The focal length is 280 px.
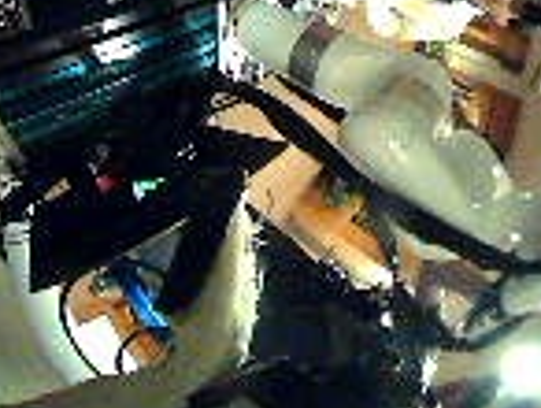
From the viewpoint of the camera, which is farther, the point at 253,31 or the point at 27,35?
the point at 253,31

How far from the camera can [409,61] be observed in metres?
0.289

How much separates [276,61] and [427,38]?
3.474 feet

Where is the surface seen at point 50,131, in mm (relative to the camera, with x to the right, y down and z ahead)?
(-272, -55, 298)

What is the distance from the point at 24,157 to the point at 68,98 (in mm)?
106

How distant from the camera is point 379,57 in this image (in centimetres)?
29.6

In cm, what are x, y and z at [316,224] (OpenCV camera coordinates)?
(74.8, 36.6, 519.5)

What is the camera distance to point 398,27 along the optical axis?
41.11 inches

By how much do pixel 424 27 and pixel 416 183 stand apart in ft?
3.476

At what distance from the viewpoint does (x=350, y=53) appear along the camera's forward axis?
303 mm

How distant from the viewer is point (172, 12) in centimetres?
29.0

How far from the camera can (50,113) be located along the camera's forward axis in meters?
0.277

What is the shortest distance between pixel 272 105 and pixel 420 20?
1059 mm

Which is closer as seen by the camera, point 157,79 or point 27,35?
point 27,35

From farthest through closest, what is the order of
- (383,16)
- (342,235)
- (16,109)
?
(342,235), (383,16), (16,109)

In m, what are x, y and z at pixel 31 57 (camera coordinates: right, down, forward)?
(-0.253, -0.116, 0.209)

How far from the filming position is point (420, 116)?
252 mm

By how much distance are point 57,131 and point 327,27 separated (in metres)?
0.381

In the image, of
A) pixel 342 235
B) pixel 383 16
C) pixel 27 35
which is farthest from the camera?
pixel 342 235

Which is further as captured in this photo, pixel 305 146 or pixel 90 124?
pixel 90 124

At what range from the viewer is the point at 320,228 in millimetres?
5169

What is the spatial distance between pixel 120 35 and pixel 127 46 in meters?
0.018

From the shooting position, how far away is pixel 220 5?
31.9 cm
